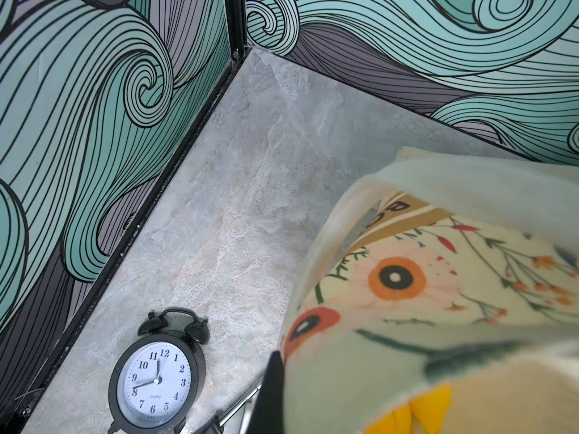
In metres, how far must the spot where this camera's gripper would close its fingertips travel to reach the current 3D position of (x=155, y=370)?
0.29

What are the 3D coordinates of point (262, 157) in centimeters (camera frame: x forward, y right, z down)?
(44.8, -5.1, -10.2)

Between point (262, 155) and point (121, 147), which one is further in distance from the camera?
point (262, 155)

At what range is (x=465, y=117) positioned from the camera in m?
0.52

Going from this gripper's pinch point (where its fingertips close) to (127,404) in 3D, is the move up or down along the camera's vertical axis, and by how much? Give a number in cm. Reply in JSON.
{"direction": "down", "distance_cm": 15.8}

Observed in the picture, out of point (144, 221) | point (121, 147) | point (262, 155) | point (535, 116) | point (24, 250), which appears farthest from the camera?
point (535, 116)

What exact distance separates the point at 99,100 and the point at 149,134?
4.20 inches

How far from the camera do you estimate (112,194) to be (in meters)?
0.37

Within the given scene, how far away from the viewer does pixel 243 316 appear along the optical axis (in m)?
0.36

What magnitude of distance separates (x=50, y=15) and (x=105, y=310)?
326 mm

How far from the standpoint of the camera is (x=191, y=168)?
0.43m

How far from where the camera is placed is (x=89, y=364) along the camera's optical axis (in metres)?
0.31

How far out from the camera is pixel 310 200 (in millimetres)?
431

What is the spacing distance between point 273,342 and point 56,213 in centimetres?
32.4

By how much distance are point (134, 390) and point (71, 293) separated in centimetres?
18.1

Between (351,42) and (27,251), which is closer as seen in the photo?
(27,251)

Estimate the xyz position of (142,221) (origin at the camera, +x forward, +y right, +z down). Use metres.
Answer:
(0.400, -0.247, 0.007)

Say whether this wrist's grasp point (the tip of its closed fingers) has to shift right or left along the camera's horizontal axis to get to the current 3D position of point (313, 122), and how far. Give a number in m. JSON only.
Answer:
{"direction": "right", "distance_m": 0.051}

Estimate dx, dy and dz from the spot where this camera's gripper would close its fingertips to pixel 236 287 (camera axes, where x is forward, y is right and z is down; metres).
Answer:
(0.275, -0.077, 0.049)

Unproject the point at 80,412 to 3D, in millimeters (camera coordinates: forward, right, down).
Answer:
(296, -269, 235)

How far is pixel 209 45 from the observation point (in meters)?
0.48

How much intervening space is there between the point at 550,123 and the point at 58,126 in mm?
782

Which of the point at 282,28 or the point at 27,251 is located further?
the point at 282,28

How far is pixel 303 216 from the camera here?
1.376 feet

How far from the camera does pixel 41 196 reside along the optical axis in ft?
0.88

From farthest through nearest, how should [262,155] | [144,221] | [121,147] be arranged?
[262,155] > [144,221] > [121,147]

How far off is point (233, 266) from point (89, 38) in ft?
1.02
